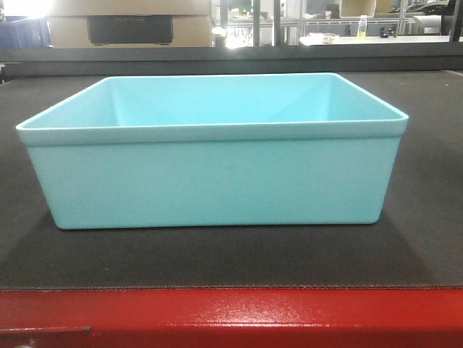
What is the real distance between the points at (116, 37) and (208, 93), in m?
0.714
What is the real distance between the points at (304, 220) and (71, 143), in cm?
20.9
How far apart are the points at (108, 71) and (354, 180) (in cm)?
98.3
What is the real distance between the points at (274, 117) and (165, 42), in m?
0.694
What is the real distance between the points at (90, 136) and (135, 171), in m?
0.046
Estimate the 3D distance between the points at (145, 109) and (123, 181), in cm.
23.1
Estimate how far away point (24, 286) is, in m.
0.263
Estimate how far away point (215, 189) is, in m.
0.312
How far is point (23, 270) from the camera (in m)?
0.280
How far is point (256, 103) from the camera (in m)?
0.509
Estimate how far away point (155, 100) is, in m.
0.509
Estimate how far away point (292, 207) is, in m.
0.316
